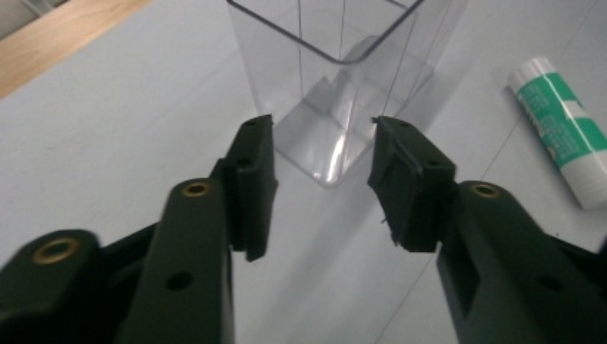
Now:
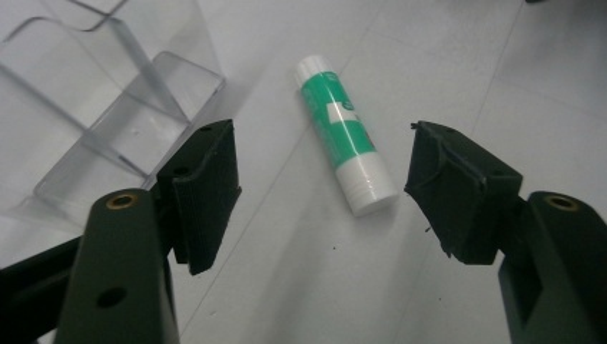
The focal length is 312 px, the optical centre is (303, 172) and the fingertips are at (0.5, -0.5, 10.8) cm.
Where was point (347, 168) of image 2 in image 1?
[581, 163]
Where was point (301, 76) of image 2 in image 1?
[526, 75]
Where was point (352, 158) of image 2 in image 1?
[588, 154]
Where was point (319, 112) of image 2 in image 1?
[551, 108]
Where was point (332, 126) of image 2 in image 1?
[567, 122]
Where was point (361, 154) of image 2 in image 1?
[598, 151]
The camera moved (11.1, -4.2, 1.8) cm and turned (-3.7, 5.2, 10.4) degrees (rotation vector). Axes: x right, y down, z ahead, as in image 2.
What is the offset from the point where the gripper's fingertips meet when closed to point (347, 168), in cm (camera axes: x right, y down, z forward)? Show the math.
In image 1: (581, 163)
Lens distortion: small
Corrected for the turn = (581, 163) rotated by (3.7, -5.2, -10.4) degrees = (529, 100)
Disparity in x = 529 - 347 = 182 px
Pixels from centre = 529 - 303 = 226 px
Depth = (focal length · move right - pixels from centre · move ahead) / disparity = (312 · 11.1 - 226 · 1.8) / 182 = (3463.2 - 406.8) / 182 = 3056.4 / 182 = 16.8 cm
Right of the camera = (x - centre x) · depth / focal length = (347 - 303) · 16.8 / 312 = 2.4 cm
Down from the camera = (y - centre y) · depth / focal length = (168 - 172) · 16.8 / 312 = -0.2 cm
From the fingertips = (right, down, depth) - fingertips = (2.4, -0.2, 16.8) - (0.5, -0.5, 10.8) = (1.9, 0.3, 6.0) cm
Between the fingers? no
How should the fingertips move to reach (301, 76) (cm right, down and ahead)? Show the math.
In image 1: (526, 75)
Lens distortion: small
Corrected for the turn = (526, 75) rotated by (3.7, -5.2, -10.4) degrees = (469, 23)
Disparity in x = 469 - 301 = 168 px
Pixels from centre = 469 - 303 = 166 px
Depth = (focal length · move right - pixels from centre · move ahead) / disparity = (312 · 11.1 - 166 · 1.8) / 168 = (3463.2 - 298.8) / 168 = 3164.4 / 168 = 18.8 cm
Right of the camera = (x - centre x) · depth / focal length = (301 - 303) · 18.8 / 312 = -0.1 cm
Down from the camera = (y - centre y) · depth / focal length = (76 - 172) · 18.8 / 312 = -5.8 cm
From the fingertips = (right, down, depth) - fingertips = (-0.1, -5.8, 18.8) - (0.5, -0.5, 10.8) = (-0.6, -5.3, 8.0) cm
Between the fingers? no
